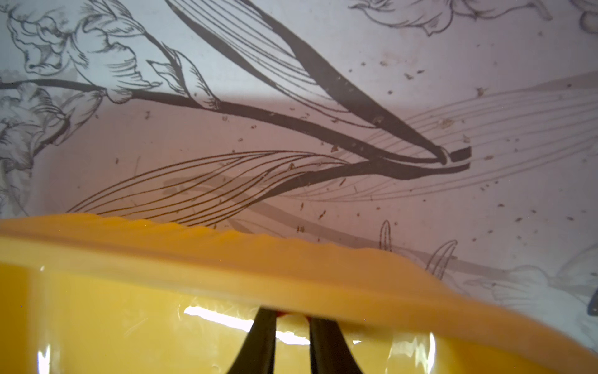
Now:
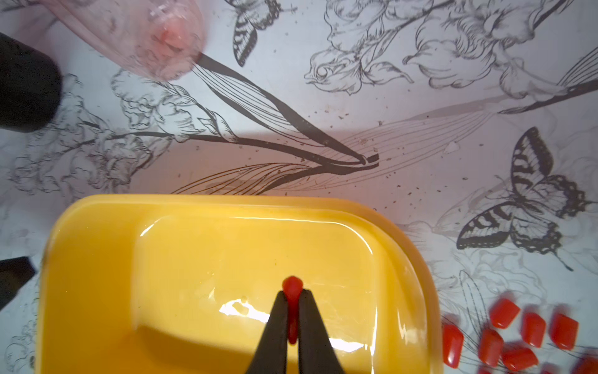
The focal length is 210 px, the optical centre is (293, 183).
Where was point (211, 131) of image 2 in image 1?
[172, 86]
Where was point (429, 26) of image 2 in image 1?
out of view
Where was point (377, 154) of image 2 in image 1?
[468, 148]
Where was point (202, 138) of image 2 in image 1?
[156, 97]
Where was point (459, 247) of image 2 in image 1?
[591, 312]
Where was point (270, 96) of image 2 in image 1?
[280, 27]
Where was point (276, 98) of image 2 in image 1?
[291, 33]
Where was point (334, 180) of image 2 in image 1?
[389, 187]
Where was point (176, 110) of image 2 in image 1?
[108, 44]
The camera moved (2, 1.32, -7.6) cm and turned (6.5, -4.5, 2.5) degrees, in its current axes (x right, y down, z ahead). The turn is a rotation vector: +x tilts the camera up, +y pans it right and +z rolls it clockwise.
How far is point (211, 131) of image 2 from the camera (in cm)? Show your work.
Match in image 1: (172, 86)
Lens distortion: small, but non-square pixels can throw off triangulation
Estimated depth ≈ 19.7 cm
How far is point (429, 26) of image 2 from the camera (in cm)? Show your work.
Match in image 1: out of view, so can't triangulate
Estimated depth ≈ 16.3 cm
